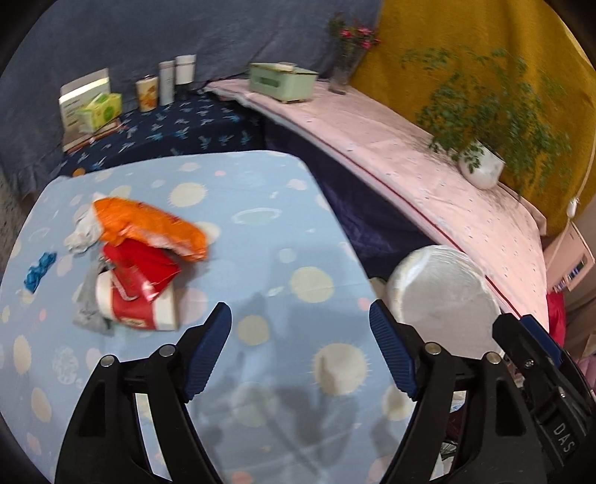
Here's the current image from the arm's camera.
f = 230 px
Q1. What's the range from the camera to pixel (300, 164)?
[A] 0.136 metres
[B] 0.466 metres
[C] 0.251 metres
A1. B

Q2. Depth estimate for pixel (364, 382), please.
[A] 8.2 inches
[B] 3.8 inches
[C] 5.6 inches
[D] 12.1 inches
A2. A

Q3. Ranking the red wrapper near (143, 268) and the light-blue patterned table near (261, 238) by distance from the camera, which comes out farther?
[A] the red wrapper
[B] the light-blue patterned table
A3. B

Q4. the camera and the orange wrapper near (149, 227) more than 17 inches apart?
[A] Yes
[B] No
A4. B

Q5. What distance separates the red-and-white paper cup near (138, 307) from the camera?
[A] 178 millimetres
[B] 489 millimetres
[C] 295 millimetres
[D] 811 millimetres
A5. A

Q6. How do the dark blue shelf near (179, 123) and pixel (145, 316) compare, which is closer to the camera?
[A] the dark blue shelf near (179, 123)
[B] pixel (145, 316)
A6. B

